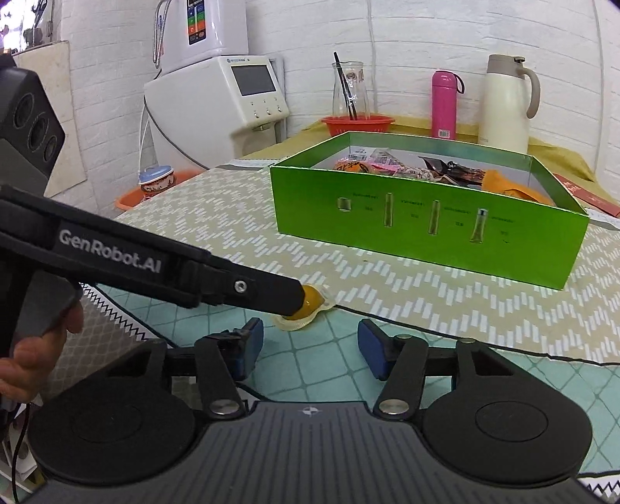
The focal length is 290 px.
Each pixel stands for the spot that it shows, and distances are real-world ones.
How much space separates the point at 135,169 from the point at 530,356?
46.69 inches

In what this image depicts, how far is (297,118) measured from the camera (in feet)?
2.805

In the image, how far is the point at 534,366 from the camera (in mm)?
126

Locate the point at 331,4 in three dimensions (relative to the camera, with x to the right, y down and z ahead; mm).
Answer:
(57, -714, 604)

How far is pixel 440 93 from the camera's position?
0.564 m

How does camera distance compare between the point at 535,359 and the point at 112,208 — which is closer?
the point at 535,359

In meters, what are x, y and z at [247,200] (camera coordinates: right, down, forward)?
(-0.085, -0.069, 0.378)

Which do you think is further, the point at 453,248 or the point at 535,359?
the point at 453,248

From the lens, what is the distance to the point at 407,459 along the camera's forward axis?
38 mm

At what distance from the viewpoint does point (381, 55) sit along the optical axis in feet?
2.094

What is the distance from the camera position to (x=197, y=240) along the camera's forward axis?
0.293m

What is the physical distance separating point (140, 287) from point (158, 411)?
44 millimetres

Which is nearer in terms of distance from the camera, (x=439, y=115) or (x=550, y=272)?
(x=550, y=272)

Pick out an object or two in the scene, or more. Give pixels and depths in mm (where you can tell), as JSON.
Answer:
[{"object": "jelly cup", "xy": [312, 306], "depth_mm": 181}, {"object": "water dispenser", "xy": [217, 105]}]

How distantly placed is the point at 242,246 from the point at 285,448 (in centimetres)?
24.2

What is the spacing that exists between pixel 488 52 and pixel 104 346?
2.936ft

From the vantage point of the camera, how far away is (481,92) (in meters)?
0.564

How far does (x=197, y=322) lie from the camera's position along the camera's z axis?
189 millimetres
